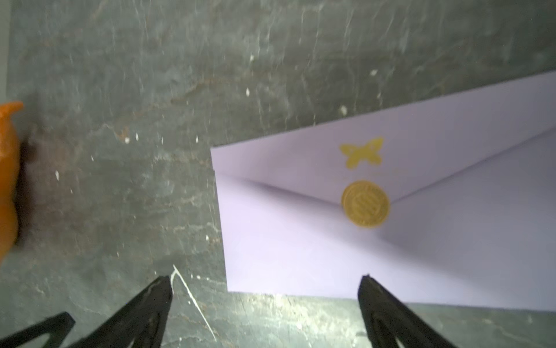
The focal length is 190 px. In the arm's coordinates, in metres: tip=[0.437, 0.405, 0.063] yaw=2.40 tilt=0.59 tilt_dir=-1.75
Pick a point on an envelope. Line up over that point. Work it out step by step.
Envelope: pixel (458, 155)
Spot straight below the gripper: (291, 251)
Gap right in the image ≈ 0.095 m
Gap up in the image ≈ 0.062 m
Image right, in the arm's axes = (cos(yaw), sin(yaw)) = (cos(2.40), sin(2.40)) = (-0.737, 0.675)
Image up, in the arm's axes = (-sin(yaw), cos(yaw)) = (-0.675, -0.737)
Move = gap right * image right + gap up * image up = 0.095 * (-0.737, 0.675) + 0.062 * (-0.675, -0.737) = (-0.112, 0.018) m
New position = tip + move = (0.437, 0.405) + (-0.112, 0.018) = (0.325, 0.423) m
Length of the move = sqrt((-0.112)^2 + 0.018^2) = 0.113 m
Lined up before the move (within 0.02 m)? 0.113 >= 0.02, so no
